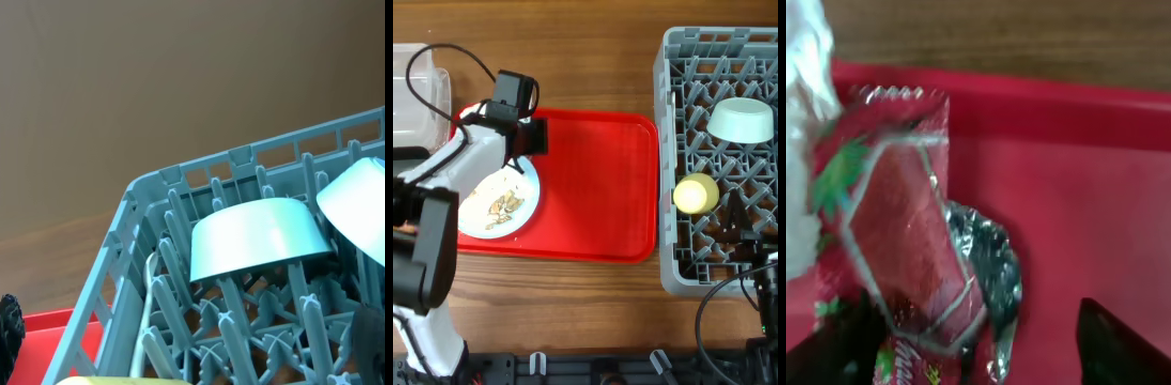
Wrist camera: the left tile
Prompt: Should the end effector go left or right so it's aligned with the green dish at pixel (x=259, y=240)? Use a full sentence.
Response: To grasp the green dish at pixel (x=259, y=240), the jaws have to slide right.

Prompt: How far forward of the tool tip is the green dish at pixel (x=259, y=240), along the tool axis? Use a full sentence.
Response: The along-axis distance from the fingertips to the green dish at pixel (x=259, y=240) works out to 14.1 centimeters.

